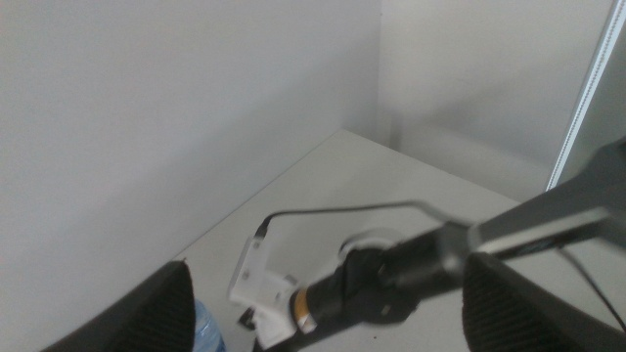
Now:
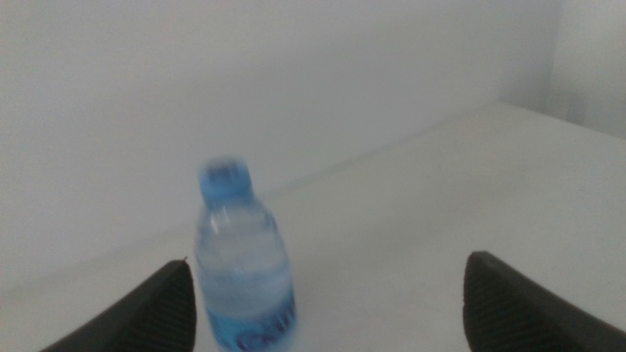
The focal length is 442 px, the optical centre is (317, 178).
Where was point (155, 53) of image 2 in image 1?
[94, 194]
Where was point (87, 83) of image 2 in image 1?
[52, 230]
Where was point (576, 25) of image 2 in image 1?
[392, 68]
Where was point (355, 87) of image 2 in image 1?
[238, 160]
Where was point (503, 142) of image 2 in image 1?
[347, 175]
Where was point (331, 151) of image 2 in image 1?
[228, 205]
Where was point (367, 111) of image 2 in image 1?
[250, 172]
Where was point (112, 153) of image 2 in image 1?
[75, 264]
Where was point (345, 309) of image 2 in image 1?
[255, 332]
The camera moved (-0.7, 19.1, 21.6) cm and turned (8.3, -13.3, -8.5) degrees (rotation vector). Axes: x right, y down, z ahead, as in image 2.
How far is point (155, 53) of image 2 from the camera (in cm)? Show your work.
In image 1: (94, 194)
Lens distortion: small
Without the rotation = (94, 194) rotated by (-8.3, 13.3, 8.5) degrees = (205, 231)
Parallax in y = 231 - 53 = 178 px
Pixels from centre = 231 - 178 = 53 px
Depth = (focal length * move down - pixels from centre * move ahead) / parallax = (442 * 19.1 - 53 * 21.6) / 178 = (8442.2 - 1144.8) / 178 = 7297.4 / 178 = 41.0 cm
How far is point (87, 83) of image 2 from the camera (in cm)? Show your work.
In image 1: (52, 230)
Lens distortion: small
Without the rotation = (52, 230) rotated by (-8.3, 13.3, 8.5) degrees = (164, 258)
Parallax in y = 258 - 83 = 175 px
Pixels from centre = 258 - 178 = 80 px
Depth = (focal length * move down - pixels from centre * move ahead) / parallax = (442 * 19.1 - 80 * 21.6) / 175 = (8442.2 - 1728) / 175 = 6714.2 / 175 = 38.4 cm
